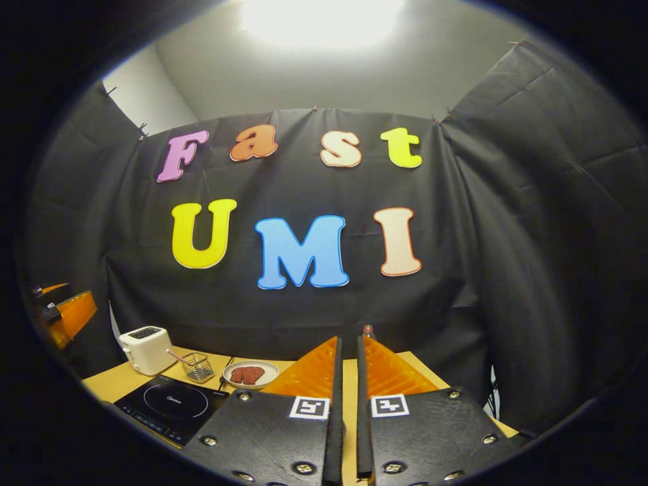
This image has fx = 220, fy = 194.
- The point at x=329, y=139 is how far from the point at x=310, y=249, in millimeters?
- 606 millimeters
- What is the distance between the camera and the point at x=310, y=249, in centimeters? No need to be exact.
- 84 centimeters
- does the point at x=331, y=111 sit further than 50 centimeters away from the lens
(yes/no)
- yes
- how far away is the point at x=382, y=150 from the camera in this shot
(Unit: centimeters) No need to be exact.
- 93 centimeters
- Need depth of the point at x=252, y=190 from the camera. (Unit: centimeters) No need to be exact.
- 89 centimeters
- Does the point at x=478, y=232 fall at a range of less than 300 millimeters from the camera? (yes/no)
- no
